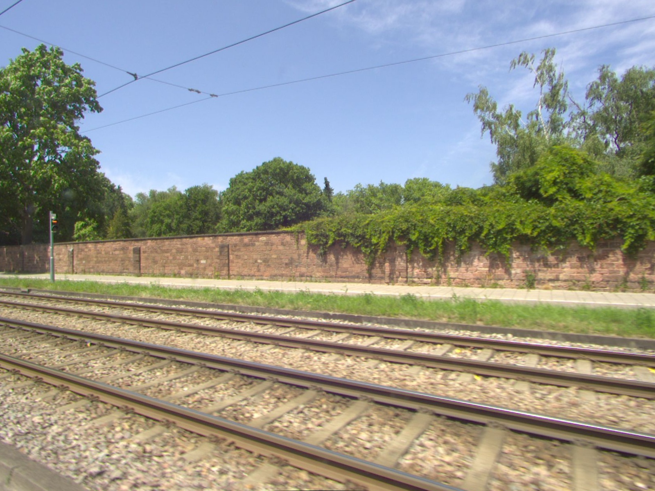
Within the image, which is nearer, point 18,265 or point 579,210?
point 579,210

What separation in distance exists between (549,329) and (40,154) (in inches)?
1358

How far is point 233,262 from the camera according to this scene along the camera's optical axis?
18.7 metres

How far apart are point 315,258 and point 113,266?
14659mm

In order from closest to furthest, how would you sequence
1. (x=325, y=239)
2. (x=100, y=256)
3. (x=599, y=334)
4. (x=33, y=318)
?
(x=599, y=334)
(x=33, y=318)
(x=325, y=239)
(x=100, y=256)

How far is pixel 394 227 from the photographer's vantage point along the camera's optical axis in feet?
46.5

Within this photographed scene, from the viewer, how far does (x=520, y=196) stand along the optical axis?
13.8 metres

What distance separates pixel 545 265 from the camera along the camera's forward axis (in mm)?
12335

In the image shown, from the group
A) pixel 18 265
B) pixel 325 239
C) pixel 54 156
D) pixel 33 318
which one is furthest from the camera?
pixel 18 265

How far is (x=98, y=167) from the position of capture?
32251 mm

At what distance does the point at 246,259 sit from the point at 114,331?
10.2 metres

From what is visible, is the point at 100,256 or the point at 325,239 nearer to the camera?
the point at 325,239

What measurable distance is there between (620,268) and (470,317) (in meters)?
6.66

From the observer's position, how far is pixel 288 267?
1705 centimetres

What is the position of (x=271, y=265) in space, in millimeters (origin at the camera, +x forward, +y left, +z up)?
(17569, 2470, -835)

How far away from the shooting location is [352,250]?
1546cm

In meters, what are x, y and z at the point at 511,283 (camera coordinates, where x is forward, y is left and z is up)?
(12.78, -5.77, -1.16)

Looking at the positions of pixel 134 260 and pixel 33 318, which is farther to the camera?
pixel 134 260

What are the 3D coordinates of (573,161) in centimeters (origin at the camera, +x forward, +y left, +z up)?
(1259, -755, 249)

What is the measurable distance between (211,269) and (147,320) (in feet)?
35.5

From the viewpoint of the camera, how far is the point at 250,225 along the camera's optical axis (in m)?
65.6

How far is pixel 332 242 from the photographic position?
15539 millimetres

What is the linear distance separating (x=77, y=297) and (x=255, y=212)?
52.7m
